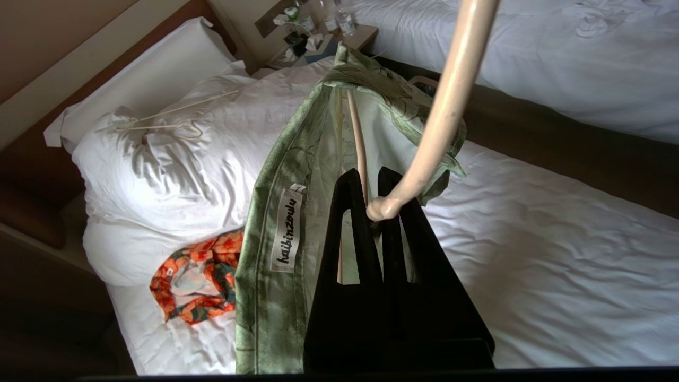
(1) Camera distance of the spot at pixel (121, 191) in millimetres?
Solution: 990mm
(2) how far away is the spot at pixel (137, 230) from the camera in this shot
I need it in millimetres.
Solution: 1090mm
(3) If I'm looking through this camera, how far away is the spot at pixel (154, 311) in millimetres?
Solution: 1133mm
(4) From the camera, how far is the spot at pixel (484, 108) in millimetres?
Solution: 1866mm
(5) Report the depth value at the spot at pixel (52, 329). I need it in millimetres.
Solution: 1630mm
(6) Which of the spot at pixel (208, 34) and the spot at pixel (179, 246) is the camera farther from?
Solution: The spot at pixel (208, 34)
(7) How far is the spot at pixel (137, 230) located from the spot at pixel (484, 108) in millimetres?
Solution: 1735mm
